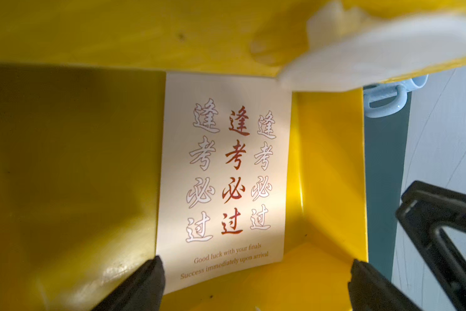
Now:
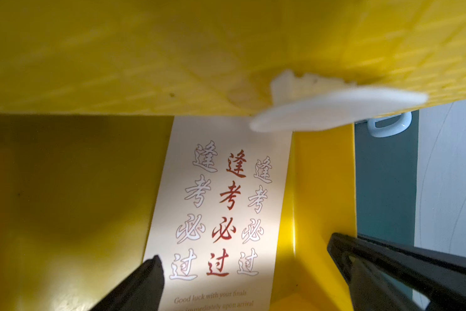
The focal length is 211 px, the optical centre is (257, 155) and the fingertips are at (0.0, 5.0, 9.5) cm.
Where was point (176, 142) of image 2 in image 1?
[172, 102]
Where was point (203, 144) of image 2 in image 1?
[201, 103]
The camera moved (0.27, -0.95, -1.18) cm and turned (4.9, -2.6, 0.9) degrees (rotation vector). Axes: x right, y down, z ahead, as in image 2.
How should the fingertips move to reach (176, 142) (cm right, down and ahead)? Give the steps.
Match in image 1: (172, 102)
Lens distortion: small, but non-square pixels can throw off triangulation
Estimated depth ≈ 12.7 cm
Right of the camera = (x - centre x) × depth / focal length = (176 - 257) × 12.7 / 211 = -4.9 cm
Down from the camera = (y - centre y) × depth / focal length = (142 - 155) × 12.7 / 211 = -0.8 cm
Offset = (right, down, depth) - fingertips = (-4.9, -0.8, 12.7) - (0.0, 5.0, 9.5) = (-4.9, -5.8, 3.2) cm
Between the fingers? no
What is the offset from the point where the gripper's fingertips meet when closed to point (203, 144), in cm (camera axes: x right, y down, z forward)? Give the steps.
Match in image 1: (201, 103)
Lens distortion: small, but non-square pixels can throw off triangulation
Estimated depth ≈ 13.4 cm
Right of the camera = (x - centre x) × depth / focal length = (203 - 257) × 13.4 / 211 = -3.4 cm
Down from the camera = (y - centre y) × depth / focal length = (144 - 155) × 13.4 / 211 = -0.7 cm
Offset = (right, down, depth) - fingertips = (-3.4, -0.7, 13.4) - (0.0, 5.0, 9.5) = (-3.4, -5.7, 3.9) cm
Between the fingers? no
